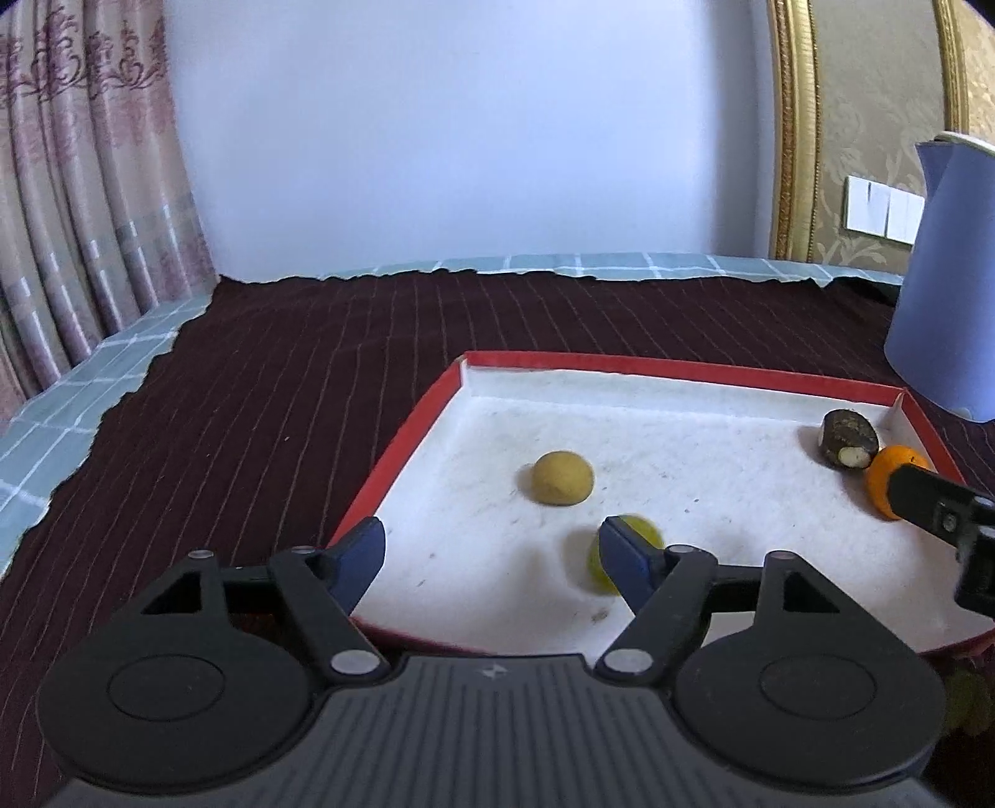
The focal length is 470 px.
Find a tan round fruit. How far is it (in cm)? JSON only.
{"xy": [561, 475], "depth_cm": 22.0}
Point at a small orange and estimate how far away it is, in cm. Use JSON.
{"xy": [889, 459], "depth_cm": 18.4}
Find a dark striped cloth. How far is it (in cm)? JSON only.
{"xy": [250, 436], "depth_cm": 30.9}
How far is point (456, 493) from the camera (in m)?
0.25
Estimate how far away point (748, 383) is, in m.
0.26
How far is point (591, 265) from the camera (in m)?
0.54
